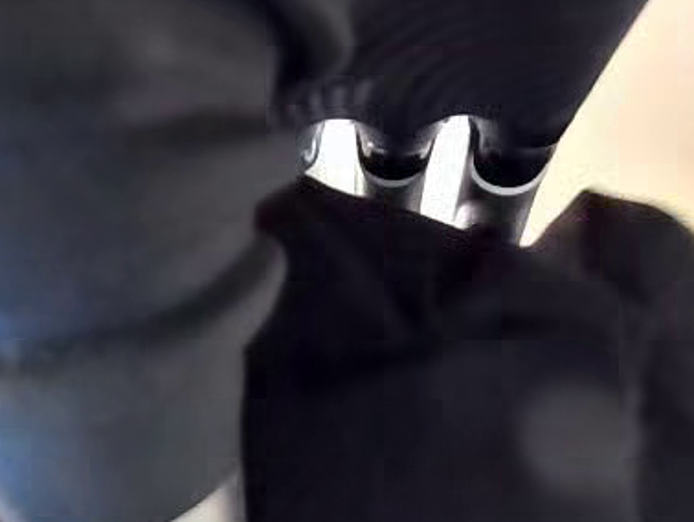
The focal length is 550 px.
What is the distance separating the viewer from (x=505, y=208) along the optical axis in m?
0.12

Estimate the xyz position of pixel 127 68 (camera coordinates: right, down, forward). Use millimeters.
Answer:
(-16, -14, 45)

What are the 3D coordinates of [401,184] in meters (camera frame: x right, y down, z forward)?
(0.012, -0.017, 0.128)

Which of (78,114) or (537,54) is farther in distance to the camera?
(537,54)

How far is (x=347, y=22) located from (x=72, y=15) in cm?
2.4

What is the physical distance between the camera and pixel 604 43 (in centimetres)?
8.2

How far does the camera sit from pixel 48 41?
0.04 meters

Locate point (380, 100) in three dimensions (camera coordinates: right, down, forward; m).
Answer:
(0.005, -0.022, 0.079)

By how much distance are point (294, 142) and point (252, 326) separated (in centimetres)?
2.1

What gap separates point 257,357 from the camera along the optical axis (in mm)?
91

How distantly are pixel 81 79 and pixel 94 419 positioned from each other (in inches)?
1.21

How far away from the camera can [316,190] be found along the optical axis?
103 millimetres

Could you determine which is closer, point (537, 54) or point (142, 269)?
point (142, 269)

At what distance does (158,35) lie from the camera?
4.5 cm

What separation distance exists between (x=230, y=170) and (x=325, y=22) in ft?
0.05

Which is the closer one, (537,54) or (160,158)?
(160,158)

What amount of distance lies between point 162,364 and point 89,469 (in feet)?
0.04

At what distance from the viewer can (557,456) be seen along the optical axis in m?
0.09

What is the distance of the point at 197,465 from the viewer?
0.06 meters

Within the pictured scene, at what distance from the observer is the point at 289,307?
0.09 meters
